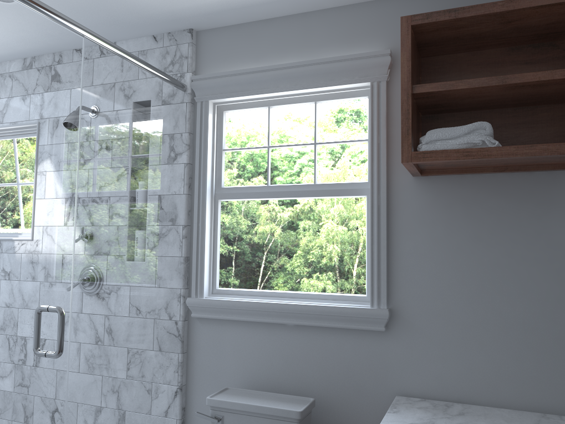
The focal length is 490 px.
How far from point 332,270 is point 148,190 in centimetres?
958

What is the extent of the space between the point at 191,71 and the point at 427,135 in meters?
1.36

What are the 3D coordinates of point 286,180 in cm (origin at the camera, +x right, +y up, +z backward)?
(12, 100, -1541)

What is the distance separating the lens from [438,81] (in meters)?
2.14

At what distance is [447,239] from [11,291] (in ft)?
12.9

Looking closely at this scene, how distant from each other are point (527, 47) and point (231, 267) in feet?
43.4

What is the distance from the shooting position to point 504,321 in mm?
1990

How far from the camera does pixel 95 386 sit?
13.8 ft

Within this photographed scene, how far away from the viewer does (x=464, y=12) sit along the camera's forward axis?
1.80 metres

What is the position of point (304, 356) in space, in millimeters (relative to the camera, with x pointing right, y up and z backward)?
(103, -671, -2286)

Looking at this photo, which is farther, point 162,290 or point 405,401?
point 162,290

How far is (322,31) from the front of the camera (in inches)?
93.8

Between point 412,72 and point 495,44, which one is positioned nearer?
point 412,72

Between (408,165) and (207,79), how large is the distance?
3.99ft

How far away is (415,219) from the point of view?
2.15 m

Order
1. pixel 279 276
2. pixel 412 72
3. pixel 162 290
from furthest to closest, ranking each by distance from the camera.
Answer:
1. pixel 279 276
2. pixel 162 290
3. pixel 412 72

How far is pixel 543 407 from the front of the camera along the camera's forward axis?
1.92 metres

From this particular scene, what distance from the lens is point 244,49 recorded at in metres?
2.54

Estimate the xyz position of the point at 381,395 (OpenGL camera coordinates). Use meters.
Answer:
(0.43, -0.80, -2.14)

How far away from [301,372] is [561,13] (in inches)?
70.7

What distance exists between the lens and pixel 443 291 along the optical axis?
208 cm

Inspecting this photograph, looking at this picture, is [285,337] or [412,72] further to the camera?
[285,337]

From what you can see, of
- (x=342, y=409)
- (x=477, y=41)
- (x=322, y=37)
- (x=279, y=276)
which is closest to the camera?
(x=477, y=41)
